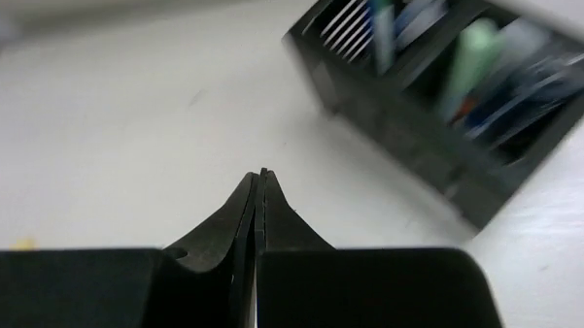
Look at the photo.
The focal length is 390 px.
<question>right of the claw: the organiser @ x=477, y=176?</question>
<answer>yes</answer>
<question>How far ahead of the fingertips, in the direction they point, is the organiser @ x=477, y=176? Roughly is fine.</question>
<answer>about 4 centimetres</answer>
